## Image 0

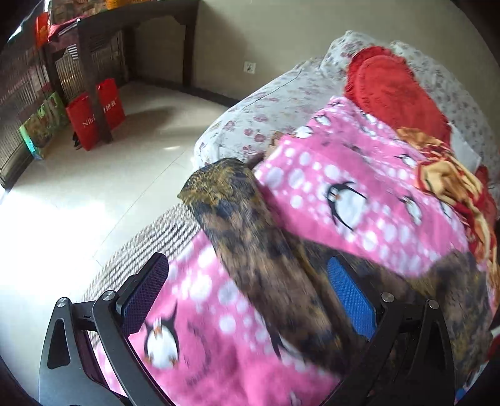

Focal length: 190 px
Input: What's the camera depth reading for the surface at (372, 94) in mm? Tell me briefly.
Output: Looks like 436 mm.
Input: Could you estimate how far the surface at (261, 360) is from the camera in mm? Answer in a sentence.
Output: The surface at (261, 360) sits about 112 mm away.
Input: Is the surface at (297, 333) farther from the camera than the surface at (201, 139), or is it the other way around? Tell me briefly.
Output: Farther: the surface at (201, 139)
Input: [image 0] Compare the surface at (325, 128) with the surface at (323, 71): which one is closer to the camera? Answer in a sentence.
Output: The surface at (325, 128) is closest.
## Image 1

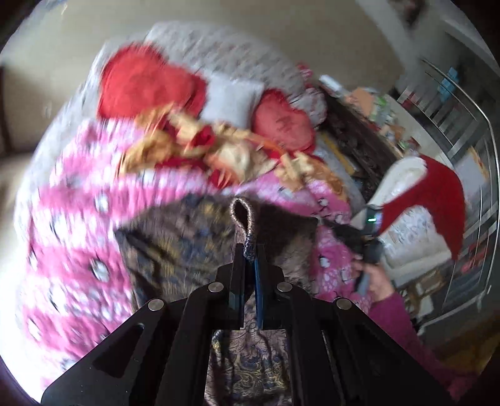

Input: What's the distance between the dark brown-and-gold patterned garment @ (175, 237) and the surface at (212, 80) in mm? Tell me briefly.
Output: ~676 mm
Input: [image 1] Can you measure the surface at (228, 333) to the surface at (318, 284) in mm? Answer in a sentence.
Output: It's about 277 mm.
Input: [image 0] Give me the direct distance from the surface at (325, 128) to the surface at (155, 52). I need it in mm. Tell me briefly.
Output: Roughly 1640 mm in a straight line.
